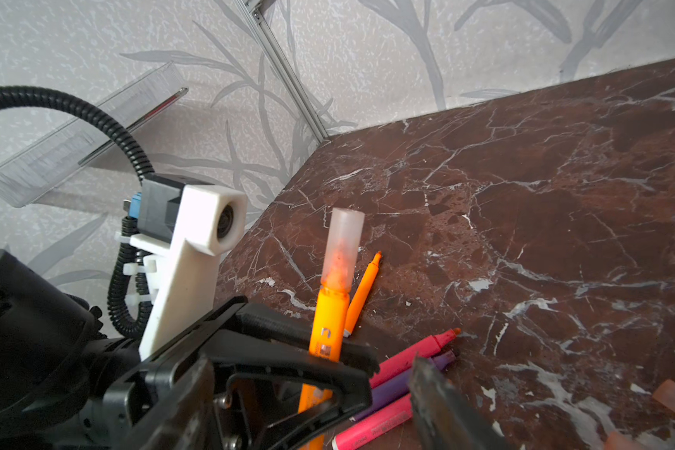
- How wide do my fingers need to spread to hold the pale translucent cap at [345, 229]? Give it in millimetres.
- 15 millimetres
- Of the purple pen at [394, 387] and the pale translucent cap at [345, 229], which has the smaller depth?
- the pale translucent cap
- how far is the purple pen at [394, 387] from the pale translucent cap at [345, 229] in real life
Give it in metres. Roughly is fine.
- 0.21 metres
